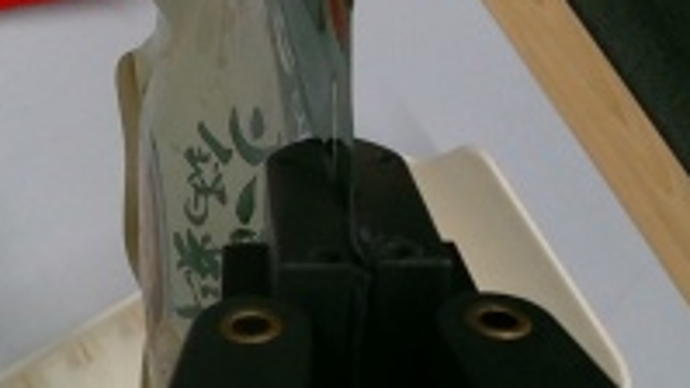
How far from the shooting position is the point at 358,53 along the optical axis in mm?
409

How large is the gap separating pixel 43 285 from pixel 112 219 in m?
0.042

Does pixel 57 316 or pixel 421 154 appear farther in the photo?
pixel 421 154

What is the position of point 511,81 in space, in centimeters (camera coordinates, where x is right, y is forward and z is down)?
(9.5, 44.5, -6.6)

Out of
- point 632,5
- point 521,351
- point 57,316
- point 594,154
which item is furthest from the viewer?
point 632,5

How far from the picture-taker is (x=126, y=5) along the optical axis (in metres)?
0.364

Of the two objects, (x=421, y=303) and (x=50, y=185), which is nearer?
(x=421, y=303)

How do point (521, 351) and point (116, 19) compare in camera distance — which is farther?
point (116, 19)

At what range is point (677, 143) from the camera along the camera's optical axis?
1.436 m

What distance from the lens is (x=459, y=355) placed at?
70mm

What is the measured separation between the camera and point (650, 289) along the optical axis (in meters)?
0.449

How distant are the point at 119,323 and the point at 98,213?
54mm

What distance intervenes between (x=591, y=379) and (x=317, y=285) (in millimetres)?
27

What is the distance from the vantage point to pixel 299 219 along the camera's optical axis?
0.285 feet

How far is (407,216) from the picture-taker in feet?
0.293

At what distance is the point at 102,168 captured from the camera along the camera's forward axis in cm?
34.1

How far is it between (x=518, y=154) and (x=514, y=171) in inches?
0.43

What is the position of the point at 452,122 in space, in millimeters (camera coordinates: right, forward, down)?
(58, 422, -40)

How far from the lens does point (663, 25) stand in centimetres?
149.4

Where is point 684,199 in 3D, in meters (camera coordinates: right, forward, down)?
(0.212, 0.501, 0.002)

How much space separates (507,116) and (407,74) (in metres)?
0.065

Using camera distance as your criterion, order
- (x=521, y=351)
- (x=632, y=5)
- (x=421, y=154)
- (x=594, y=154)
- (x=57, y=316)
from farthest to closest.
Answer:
(x=632, y=5)
(x=594, y=154)
(x=421, y=154)
(x=57, y=316)
(x=521, y=351)

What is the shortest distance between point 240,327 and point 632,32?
59.98 inches
